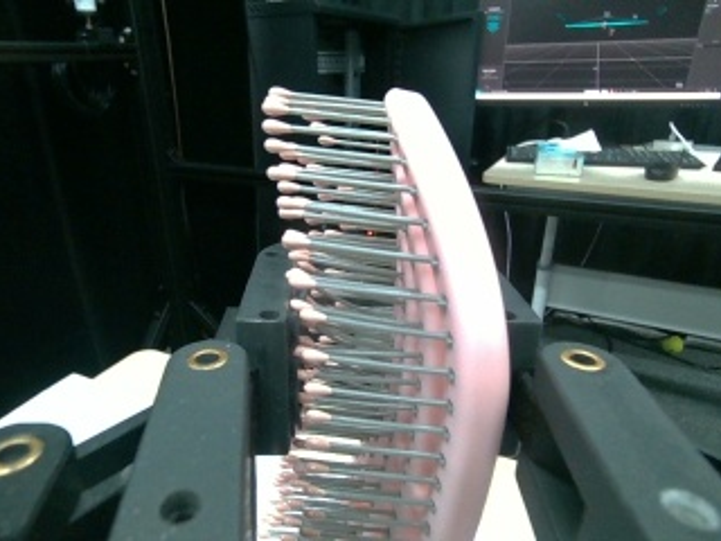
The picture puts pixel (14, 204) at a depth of 1.11 m.
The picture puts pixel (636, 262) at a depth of 1.53 m.
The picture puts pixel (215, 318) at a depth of 1.53 m.
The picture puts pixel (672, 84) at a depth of 1.28 m.
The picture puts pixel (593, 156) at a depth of 1.22 m.
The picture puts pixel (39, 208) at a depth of 1.17 m.
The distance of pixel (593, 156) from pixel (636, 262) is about 0.48 m.
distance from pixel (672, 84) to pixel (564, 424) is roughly 1.51 m
